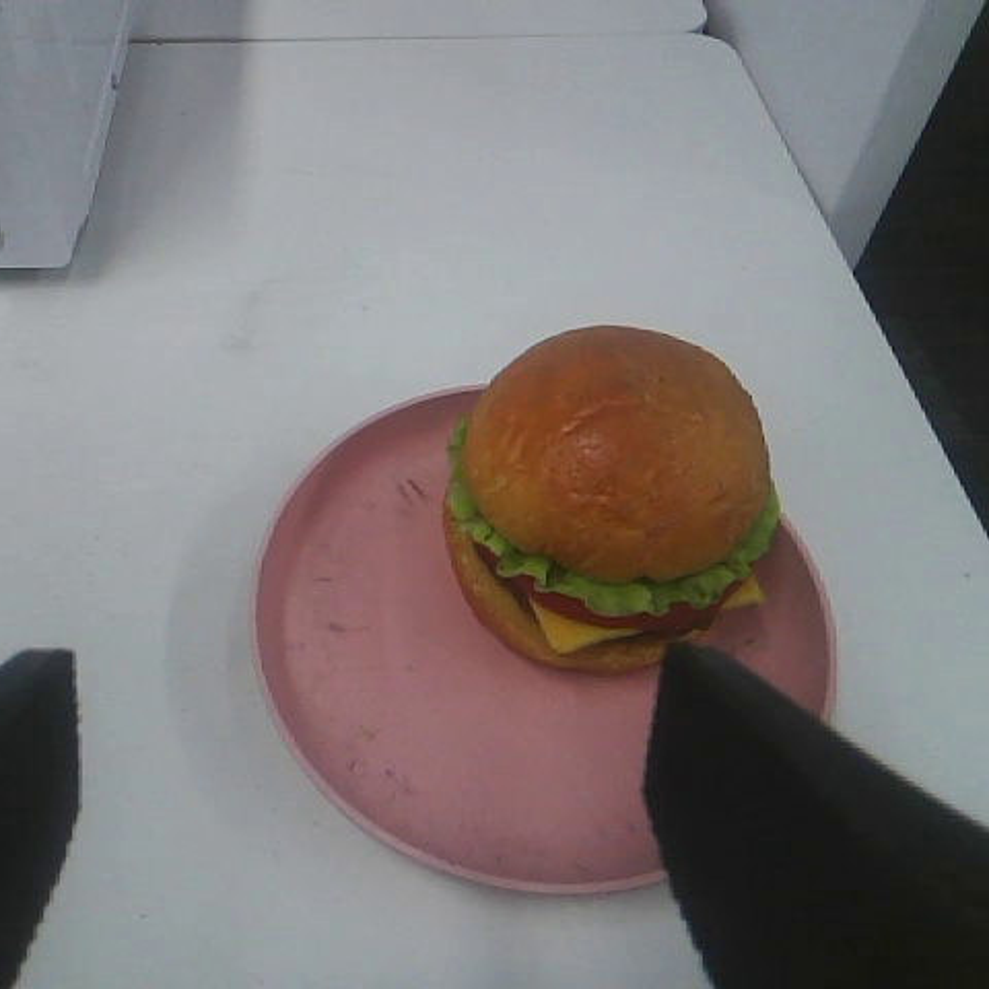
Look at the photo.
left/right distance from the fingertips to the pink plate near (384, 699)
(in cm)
1.2 cm right, more or less.
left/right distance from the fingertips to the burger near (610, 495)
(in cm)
8.3 cm right, more or less.
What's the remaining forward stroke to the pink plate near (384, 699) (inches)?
Estimated 8.6 in.
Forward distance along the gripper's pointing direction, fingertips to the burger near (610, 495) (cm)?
19.8 cm forward.
